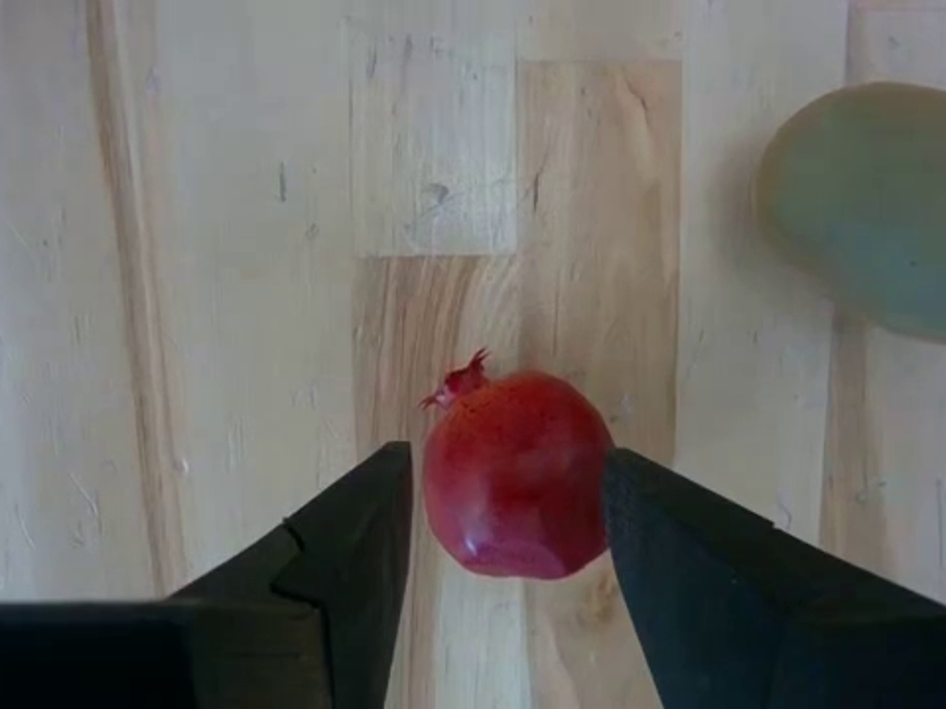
(1) Report the small red fruit located at (x=515, y=473)'s offset above or below the gripper's aim line in the end effector's frame. I need it in inches.
Solution: 0.4 inches down
(2) left/right distance from the fingertips to the small red fruit located at (x=515, y=473)
I need it in inches.
Solution: 0.1 inches to the right
(3) How far should I advance the hand so its fingertips are level with the small red fruit located at (x=515, y=473) (inches)?
Solution: 0.7 inches
